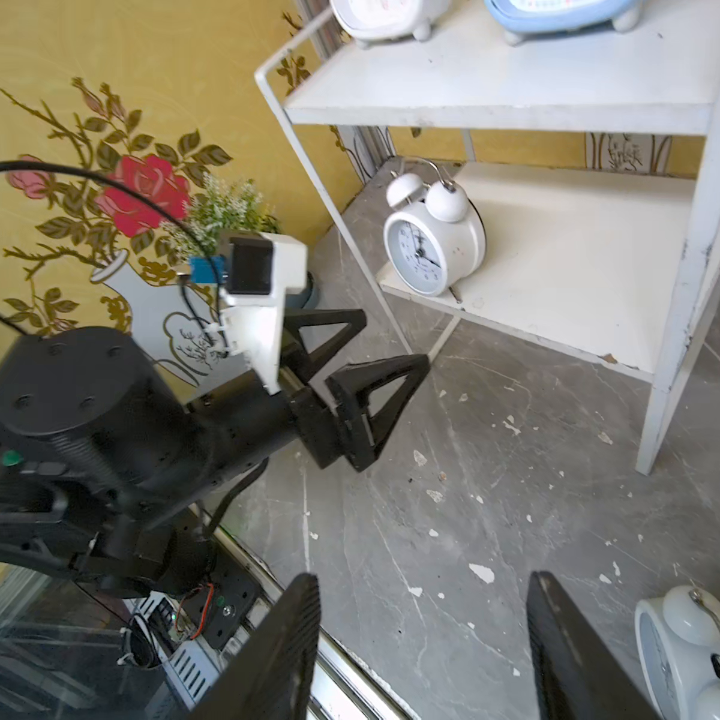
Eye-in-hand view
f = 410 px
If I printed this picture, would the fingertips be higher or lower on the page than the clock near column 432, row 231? lower
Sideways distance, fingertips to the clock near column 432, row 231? 1.1 centimeters right
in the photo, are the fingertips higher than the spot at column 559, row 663 yes
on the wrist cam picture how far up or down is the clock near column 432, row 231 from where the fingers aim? 3.1 centimeters up
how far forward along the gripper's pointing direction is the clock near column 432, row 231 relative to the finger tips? 26.6 centimeters
